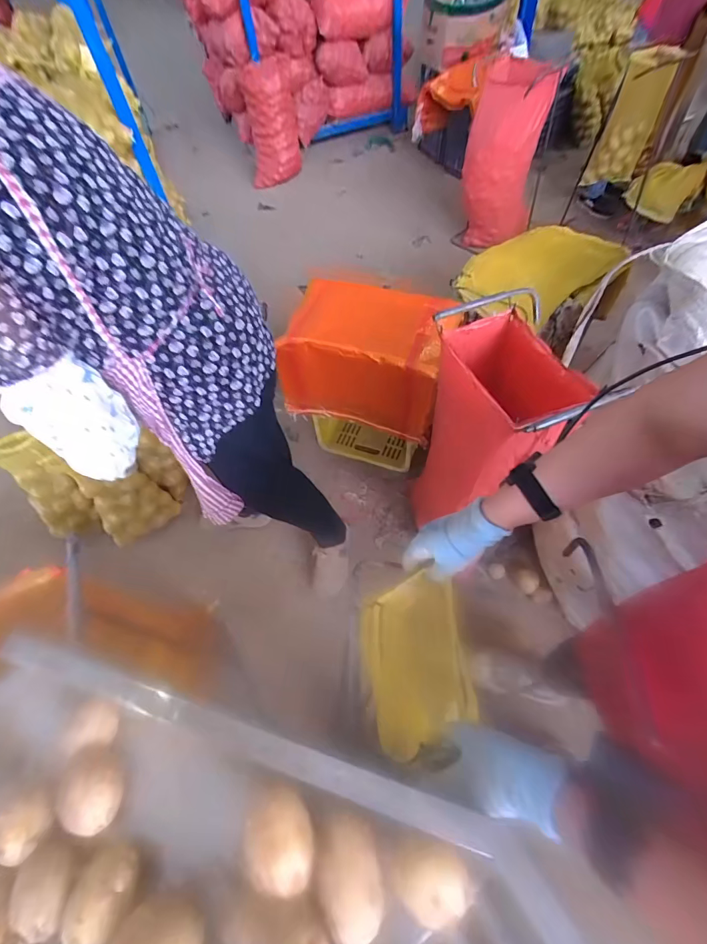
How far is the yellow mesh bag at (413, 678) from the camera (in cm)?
49.9
